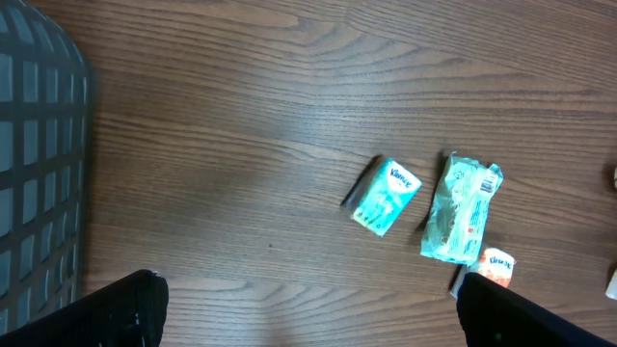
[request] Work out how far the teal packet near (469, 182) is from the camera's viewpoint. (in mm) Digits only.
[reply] 343
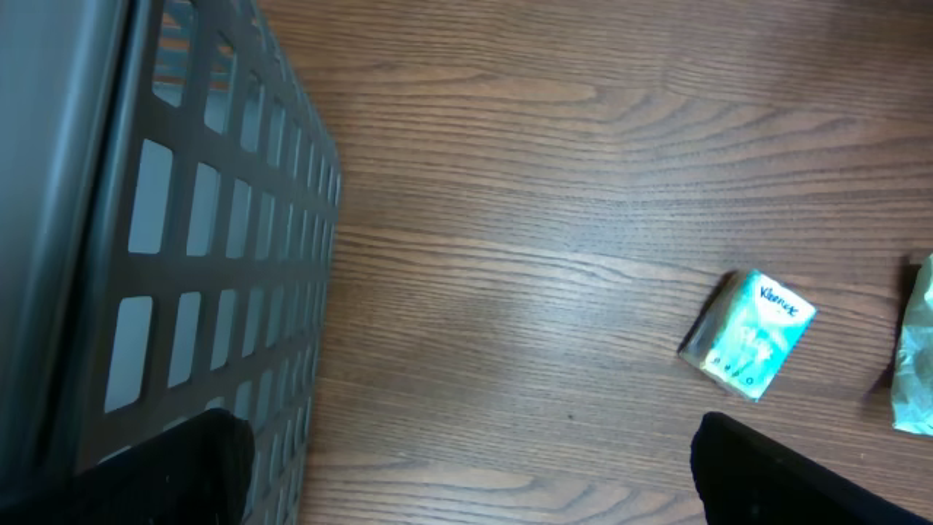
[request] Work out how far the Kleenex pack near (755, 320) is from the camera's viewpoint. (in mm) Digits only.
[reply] 306
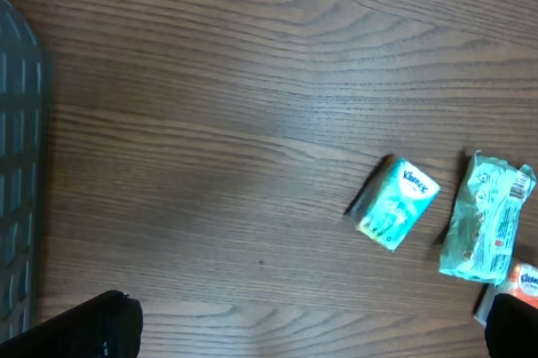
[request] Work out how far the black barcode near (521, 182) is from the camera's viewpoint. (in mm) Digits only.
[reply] 350
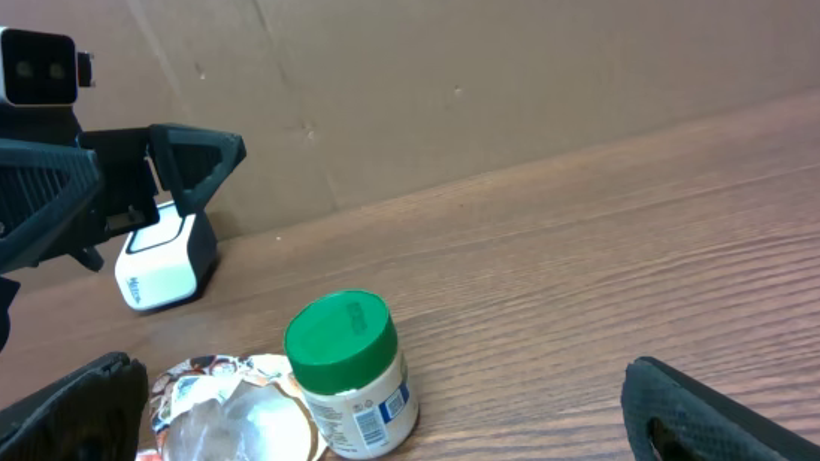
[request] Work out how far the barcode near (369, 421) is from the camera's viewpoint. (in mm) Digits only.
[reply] 281
